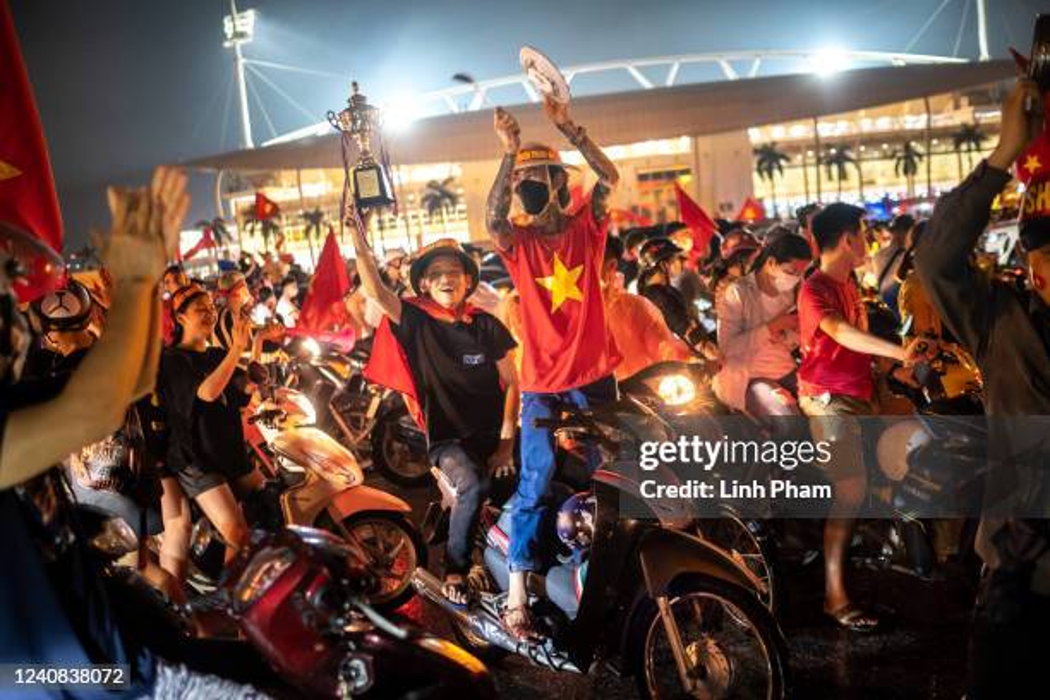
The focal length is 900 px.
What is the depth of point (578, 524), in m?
3.729
